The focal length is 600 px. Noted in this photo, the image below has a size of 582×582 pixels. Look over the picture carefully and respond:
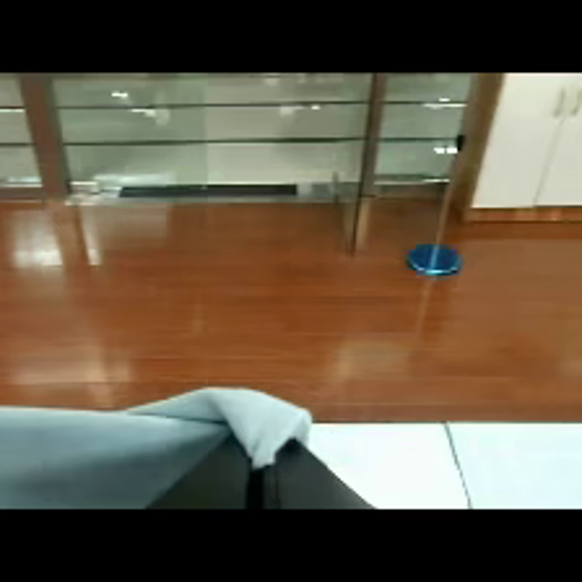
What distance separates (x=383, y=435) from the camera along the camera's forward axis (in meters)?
0.902
